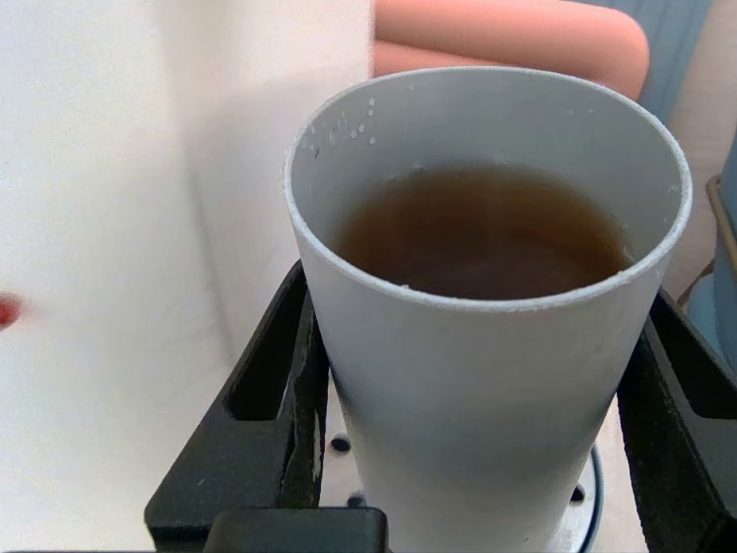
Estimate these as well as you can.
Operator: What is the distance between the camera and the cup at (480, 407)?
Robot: 7.3 cm
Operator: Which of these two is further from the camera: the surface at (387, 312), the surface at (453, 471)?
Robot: The surface at (453, 471)
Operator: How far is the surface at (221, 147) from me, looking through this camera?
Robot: 12.4 cm
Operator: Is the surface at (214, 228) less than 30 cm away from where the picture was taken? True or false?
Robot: True
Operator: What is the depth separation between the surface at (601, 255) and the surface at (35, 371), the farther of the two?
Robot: 2.7 cm
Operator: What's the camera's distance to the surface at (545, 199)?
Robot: 11.3 cm
